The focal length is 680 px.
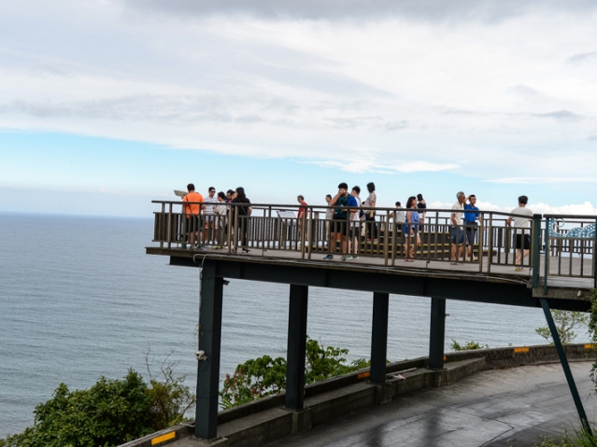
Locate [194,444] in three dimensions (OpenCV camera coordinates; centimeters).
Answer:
(-239, 512, 1584)

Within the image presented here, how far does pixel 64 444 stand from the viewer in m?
21.2

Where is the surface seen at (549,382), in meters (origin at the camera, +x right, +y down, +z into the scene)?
(9.07, 5.73, 24.46)

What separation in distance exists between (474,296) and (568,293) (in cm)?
184

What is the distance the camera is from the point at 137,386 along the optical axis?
22688mm

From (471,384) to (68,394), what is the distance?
45.5 ft

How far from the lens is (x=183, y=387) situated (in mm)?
30906

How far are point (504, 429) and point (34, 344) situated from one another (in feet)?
196

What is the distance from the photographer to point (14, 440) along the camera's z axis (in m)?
25.9

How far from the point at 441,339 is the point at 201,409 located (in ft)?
31.9

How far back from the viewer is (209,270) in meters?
16.4

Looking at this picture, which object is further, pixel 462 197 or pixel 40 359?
pixel 40 359

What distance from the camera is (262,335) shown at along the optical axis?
73.9 m

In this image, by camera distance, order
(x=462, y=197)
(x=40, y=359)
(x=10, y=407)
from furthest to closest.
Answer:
1. (x=40, y=359)
2. (x=10, y=407)
3. (x=462, y=197)

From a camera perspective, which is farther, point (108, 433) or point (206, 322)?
point (108, 433)

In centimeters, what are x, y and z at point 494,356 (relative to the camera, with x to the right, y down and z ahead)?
(766, 521, 2649)

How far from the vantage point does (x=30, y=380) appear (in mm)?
56826

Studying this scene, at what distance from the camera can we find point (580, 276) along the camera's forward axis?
1233 centimetres

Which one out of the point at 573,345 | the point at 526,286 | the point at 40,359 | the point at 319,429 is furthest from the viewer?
the point at 40,359

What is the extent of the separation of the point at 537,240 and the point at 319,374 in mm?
14101

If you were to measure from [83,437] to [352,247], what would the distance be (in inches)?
460

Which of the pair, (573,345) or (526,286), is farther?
(573,345)

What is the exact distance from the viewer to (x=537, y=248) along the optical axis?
39.9 feet
